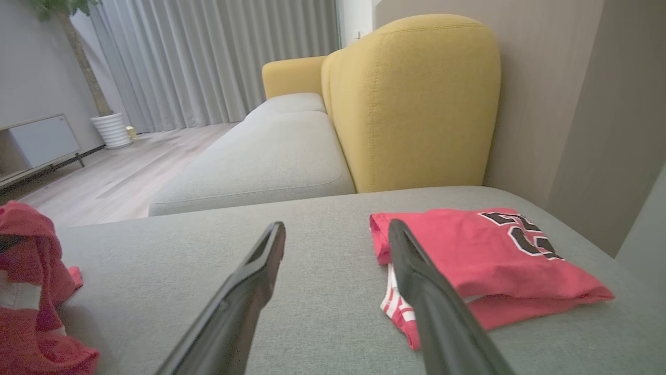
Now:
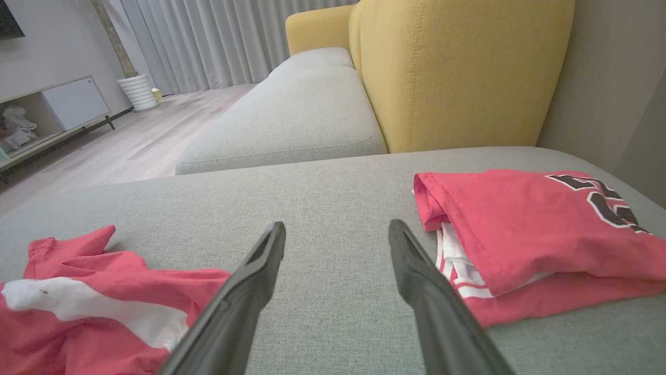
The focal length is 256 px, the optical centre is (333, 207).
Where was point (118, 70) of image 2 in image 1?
[93, 108]
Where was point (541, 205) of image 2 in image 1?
[470, 240]
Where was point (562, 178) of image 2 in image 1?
[490, 215]
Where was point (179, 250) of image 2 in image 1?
[152, 290]
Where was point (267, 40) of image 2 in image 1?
[244, 84]
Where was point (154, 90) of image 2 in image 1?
[128, 128]
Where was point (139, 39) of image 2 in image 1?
[116, 80]
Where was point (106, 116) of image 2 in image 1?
[76, 154]
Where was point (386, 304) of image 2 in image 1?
[343, 332]
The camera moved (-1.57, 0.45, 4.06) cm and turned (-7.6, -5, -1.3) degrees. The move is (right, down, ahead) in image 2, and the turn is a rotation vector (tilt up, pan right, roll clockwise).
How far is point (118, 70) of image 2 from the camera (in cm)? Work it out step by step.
In image 1: (93, 108)
Lens distortion: too large to triangulate
Estimated depth ~ 286.5 cm
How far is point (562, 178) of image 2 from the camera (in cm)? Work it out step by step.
In image 1: (490, 215)
Lens distortion: too large to triangulate
Estimated depth ~ 27.0 cm
